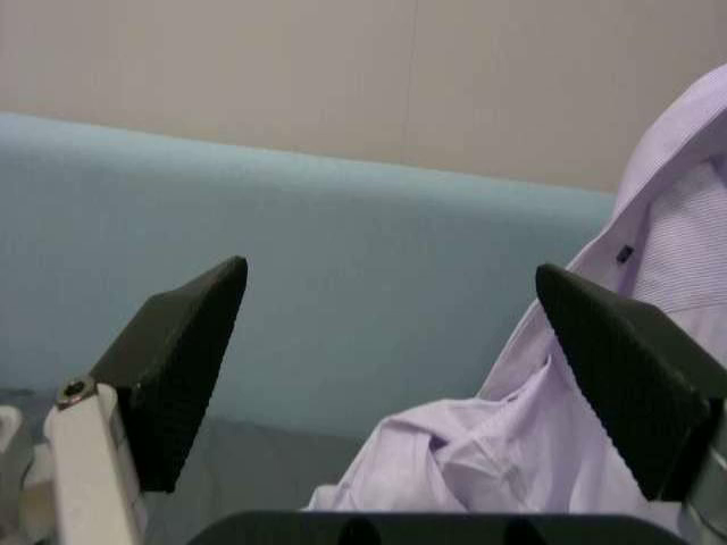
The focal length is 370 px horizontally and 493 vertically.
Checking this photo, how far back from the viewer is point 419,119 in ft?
2.21

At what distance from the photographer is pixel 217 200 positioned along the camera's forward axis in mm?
638

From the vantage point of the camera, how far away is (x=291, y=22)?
632 millimetres

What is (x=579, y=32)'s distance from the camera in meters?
0.62

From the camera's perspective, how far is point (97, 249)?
0.65m

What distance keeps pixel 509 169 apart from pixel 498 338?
240 mm

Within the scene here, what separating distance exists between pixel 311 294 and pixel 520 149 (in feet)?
1.44

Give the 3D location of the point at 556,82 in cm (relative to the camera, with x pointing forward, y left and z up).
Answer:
(64.4, -34.5, 25.4)

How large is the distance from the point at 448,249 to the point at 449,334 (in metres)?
0.12

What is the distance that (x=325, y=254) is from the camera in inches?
26.09

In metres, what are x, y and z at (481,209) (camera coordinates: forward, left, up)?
(0.641, -0.210, 0.085)

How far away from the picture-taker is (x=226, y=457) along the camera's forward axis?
1.961 feet

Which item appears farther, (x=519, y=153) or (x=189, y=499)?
(x=519, y=153)

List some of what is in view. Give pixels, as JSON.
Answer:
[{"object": "shirt", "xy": [552, 436]}]

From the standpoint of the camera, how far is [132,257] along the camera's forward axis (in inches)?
25.67

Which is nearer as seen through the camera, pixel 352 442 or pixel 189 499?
pixel 189 499

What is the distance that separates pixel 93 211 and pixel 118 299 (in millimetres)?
124
